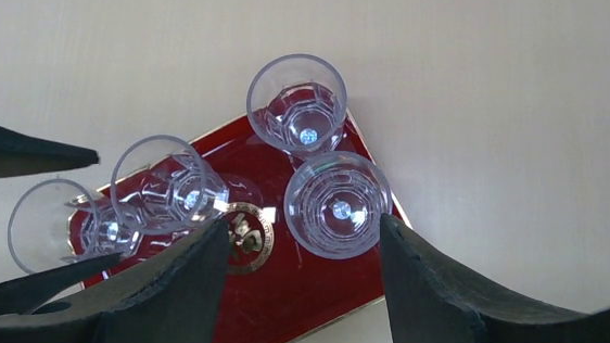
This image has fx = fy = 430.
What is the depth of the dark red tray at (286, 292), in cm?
32.2
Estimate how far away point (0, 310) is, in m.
0.156
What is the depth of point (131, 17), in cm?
37.9
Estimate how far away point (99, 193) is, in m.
0.343
